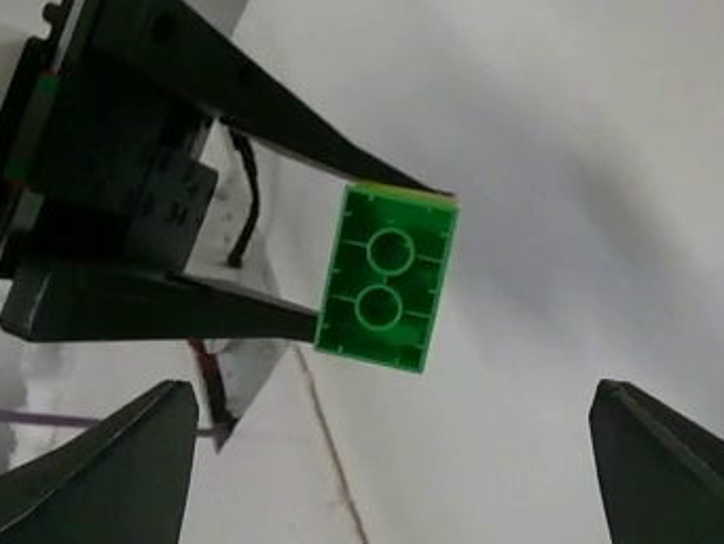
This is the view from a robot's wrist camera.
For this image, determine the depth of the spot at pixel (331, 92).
around 61.2 centimeters
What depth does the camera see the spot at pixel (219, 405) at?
around 65.9 centimeters
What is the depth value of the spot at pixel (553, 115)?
around 41.5 centimeters
